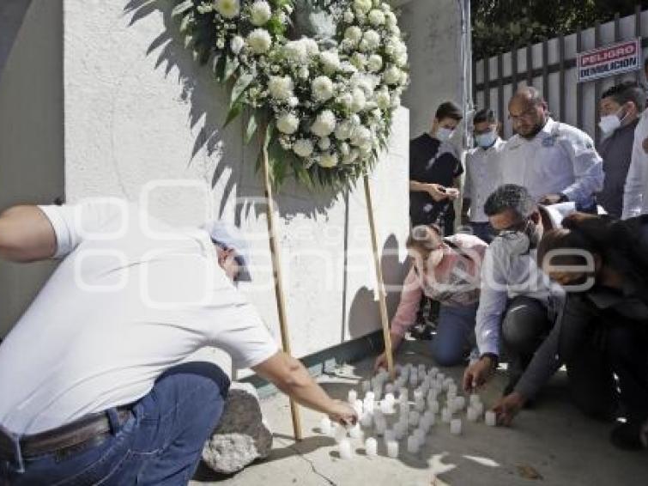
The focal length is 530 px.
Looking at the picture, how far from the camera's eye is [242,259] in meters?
2.09

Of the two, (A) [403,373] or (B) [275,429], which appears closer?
(B) [275,429]

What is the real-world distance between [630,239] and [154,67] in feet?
7.80

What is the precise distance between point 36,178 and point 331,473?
2035 millimetres

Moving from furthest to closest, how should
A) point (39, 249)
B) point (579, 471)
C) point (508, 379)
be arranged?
point (508, 379), point (579, 471), point (39, 249)

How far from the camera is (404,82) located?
3.75 m

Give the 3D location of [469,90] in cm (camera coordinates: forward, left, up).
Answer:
(604, -164, 172)

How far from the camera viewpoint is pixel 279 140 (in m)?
3.06

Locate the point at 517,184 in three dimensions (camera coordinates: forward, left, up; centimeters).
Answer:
(403, -145, 44)

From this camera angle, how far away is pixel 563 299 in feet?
10.3

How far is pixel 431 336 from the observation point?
14.8 feet

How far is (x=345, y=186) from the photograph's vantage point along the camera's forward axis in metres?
3.69

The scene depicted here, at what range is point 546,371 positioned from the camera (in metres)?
2.78

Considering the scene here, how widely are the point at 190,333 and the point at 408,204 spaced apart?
2.93 metres

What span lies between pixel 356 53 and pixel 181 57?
3.81 ft

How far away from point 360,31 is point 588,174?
1.86 metres

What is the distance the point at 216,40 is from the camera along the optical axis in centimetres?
276

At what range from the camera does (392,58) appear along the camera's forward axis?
360 centimetres

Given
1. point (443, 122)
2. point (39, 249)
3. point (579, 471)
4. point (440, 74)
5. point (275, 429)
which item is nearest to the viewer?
point (39, 249)

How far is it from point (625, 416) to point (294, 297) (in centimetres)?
192

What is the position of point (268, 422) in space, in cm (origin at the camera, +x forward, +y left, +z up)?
(287, 30, -97)

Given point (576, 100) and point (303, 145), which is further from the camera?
point (576, 100)

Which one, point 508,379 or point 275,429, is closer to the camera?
point 275,429
